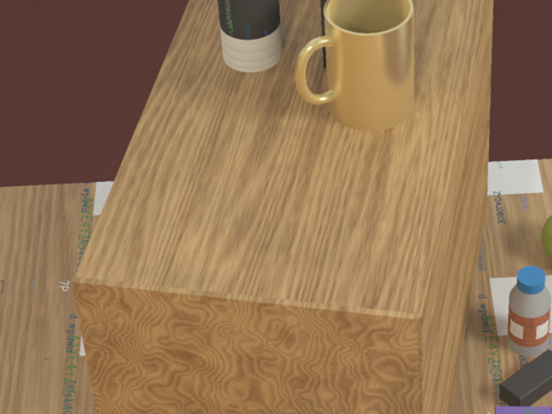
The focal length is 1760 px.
I'd like the distance from the camera to the mug at (x=365, y=63).
1.61 m

Does the camera see the bottle at (x=529, y=313) at a greater distance than the spot at (x=150, y=53)?
nope

Need depth of the spot at (x=501, y=54) from the camera.
3.47 m

Check which of the spot at (x=361, y=221) and the spot at (x=494, y=150) is farther from the camera.
the spot at (x=494, y=150)

